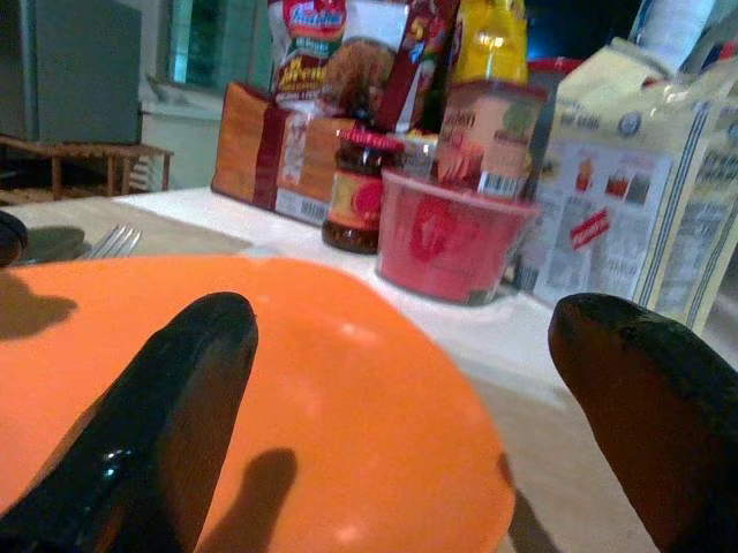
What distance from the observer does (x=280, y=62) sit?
493mm

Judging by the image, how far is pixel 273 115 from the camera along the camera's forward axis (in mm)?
488

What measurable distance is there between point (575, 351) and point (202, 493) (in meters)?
0.072

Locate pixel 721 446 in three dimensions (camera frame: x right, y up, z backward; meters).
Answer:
(0.044, -0.022, -0.058)

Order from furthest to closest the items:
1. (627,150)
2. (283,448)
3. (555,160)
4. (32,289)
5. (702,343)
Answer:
(555,160)
(627,150)
(32,289)
(283,448)
(702,343)

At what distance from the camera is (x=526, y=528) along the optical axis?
15.1cm

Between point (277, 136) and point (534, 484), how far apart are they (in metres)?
0.420

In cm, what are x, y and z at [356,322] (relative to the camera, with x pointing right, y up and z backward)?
(-0.7, -2.8, -24.6)

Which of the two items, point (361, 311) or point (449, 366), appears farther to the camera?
point (361, 311)

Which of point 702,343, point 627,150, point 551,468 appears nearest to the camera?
point 702,343

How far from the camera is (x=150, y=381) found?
0.211 ft

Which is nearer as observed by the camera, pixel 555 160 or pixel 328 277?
pixel 328 277

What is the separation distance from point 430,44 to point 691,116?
23.4cm

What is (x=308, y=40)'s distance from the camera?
1.539 ft

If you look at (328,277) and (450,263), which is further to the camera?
(450,263)

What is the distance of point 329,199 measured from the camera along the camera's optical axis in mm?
486

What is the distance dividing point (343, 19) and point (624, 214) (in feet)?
1.036

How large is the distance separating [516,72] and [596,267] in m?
0.197

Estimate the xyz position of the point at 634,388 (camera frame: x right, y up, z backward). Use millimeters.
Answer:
(43, -19, -74)

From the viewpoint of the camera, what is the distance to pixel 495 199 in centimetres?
32.7

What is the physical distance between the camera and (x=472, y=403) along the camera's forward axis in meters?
0.199

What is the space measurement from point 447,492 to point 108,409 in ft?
0.390

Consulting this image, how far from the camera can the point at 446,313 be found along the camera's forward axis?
33.7cm
